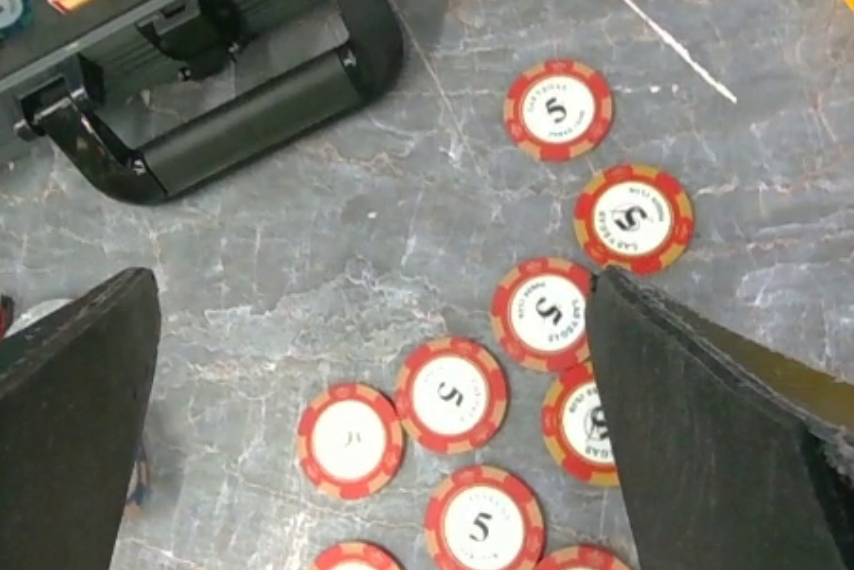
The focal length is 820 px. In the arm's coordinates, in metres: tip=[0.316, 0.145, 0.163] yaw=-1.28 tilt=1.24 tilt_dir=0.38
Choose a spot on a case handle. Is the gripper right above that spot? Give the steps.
Case handle: pixel (320, 91)
Going straight down, the gripper lands at: (494, 377)
Gap right in the picture: about -0.058 m
Gap up in the picture: about 0.107 m
Picture right, in the arm's axes = (cos(yaw), sin(yaw)) = (cos(-1.28), sin(-1.28)) = (0.287, -0.958)
Picture up, in the arm's axes = (-sin(yaw), cos(yaw)) = (0.958, 0.287)
Move = gap right * picture right + gap up * picture up = -0.058 * (0.287, -0.958) + 0.107 * (0.958, 0.287) = (0.086, 0.086) m
Target = tip + move = (0.316, 0.145) + (0.086, 0.086) = (0.402, 0.231) m
Distance to move = sqrt(0.086^2 + 0.086^2) = 0.122 m
Lined up (within 0.02 m)? 0.122 >= 0.02, so no
